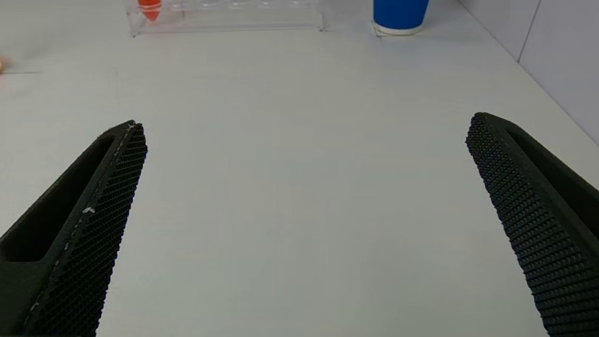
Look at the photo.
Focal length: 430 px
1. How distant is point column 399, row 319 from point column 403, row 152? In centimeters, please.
Roughly 14.5 cm
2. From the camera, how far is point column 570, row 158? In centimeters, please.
Roughly 34.0 cm
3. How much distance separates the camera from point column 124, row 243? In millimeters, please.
Roughly 269 mm
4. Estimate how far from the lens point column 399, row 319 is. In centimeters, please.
Roughly 23.5 cm
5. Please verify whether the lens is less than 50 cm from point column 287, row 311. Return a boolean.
True
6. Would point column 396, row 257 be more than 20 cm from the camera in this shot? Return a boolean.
True
